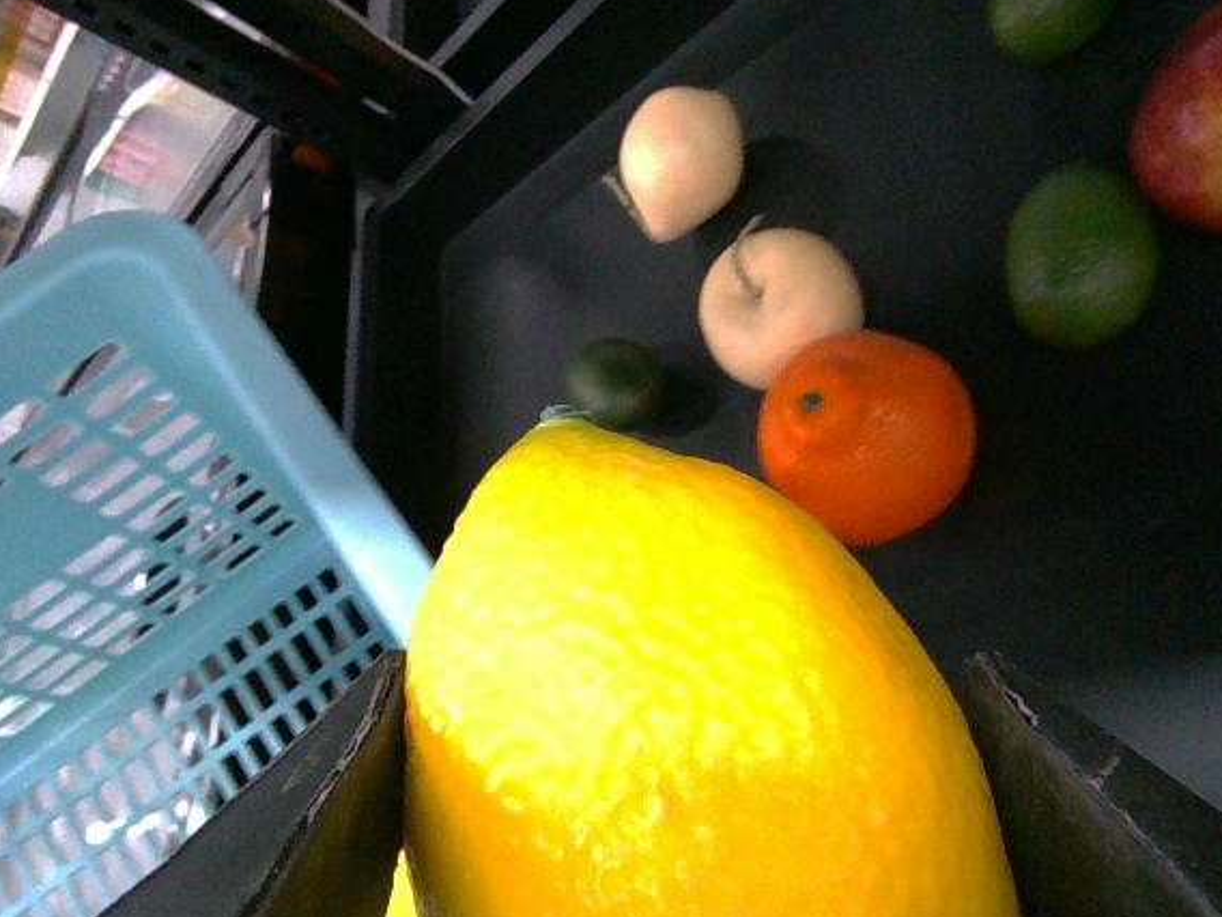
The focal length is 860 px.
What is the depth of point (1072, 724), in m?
0.082
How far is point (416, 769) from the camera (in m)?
0.086
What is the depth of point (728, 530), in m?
0.085
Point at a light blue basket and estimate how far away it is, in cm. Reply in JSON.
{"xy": [125, 526], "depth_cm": 32.8}
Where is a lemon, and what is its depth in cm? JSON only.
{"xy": [704, 720], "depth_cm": 7.3}
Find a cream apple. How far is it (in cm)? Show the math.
Position in the image: (779, 308)
Edge pixels: (705, 341), (841, 254)
Span in the image = √((841 - 705)² + (341 - 254)²) = 161 px
True span ≈ 8.1 cm
Distance = focal length · true span / span in the image = 860 · 8.1 / 161 = 43.3 cm
